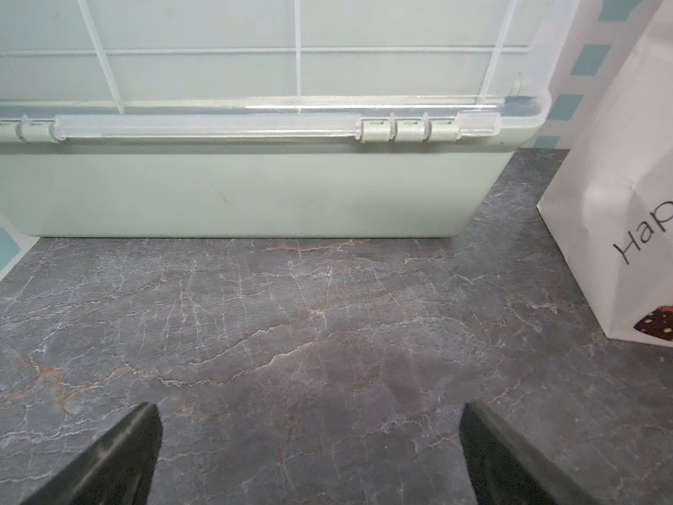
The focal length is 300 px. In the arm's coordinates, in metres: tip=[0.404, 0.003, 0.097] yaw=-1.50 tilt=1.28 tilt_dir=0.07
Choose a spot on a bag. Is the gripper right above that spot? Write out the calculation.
Bag: at (637, 205)
Spot straight below the gripper: (306, 486)
Gap right in the picture ~ 0.215 m
Gap up in the picture ~ 0.124 m
Picture right, in the arm's axes = (cos(yaw), sin(yaw)) = (cos(-1.50), sin(-1.50)) = (0.071, -0.997)
Picture up, in the arm's axes = (-sin(yaw), cos(yaw)) = (0.997, 0.071)
Move = gap right * picture right + gap up * picture up = 0.215 * (0.071, -0.997) + 0.124 * (0.997, 0.071) = (0.139, -0.206) m
New position = tip + move = (0.404, 0.003) + (0.139, -0.206) = (0.543, -0.203) m
Distance to move = sqrt(0.139**2 + (-0.206)**2) = 0.249 m
Lined up (within 0.02 m)? 0.249 >= 0.02, so no
